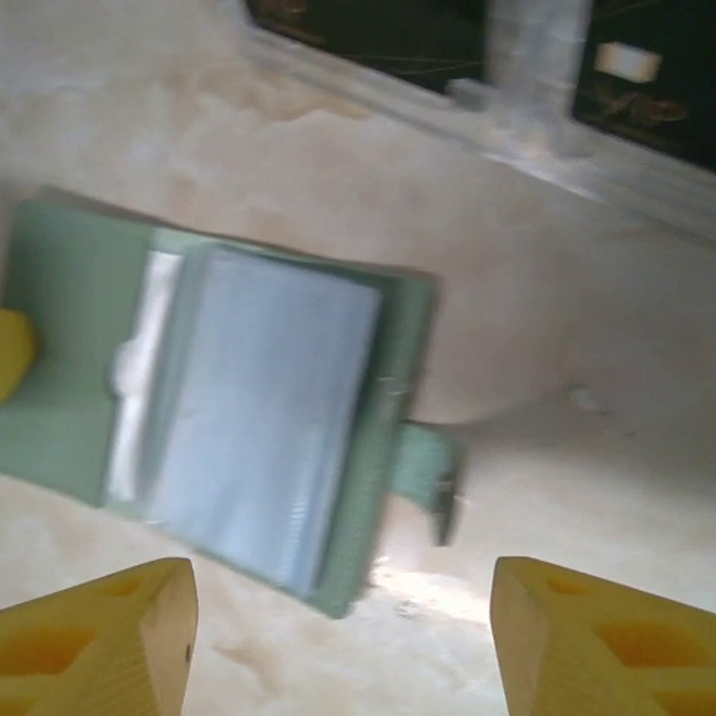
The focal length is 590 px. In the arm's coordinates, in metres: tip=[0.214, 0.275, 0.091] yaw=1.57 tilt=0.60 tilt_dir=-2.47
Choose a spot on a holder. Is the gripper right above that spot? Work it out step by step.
Holder: at (220, 402)
Spot straight below the gripper: (455, 487)
Error right in the image ~ -0.080 m
Error up in the image ~ 0.023 m
Image right, in the arm's axes = (cos(yaw), sin(yaw)) = (cos(1.57), sin(1.57)) = (0.001, 1.000)
Image up, in the arm's axes = (-sin(yaw), cos(yaw)) = (-1.000, 0.001)
Move = error right * image right + error up * image up = -0.080 * (0.001, 1.000) + 0.023 * (-1.000, 0.001) = (-0.023, -0.080) m
New position = tip + move = (0.214, 0.275) + (-0.023, -0.080) = (0.191, 0.195) m
Distance to move = sqrt((-0.023)**2 + (-0.080)**2) = 0.083 m
Lined up (within 0.02 m)? 0.083 >= 0.02, so no
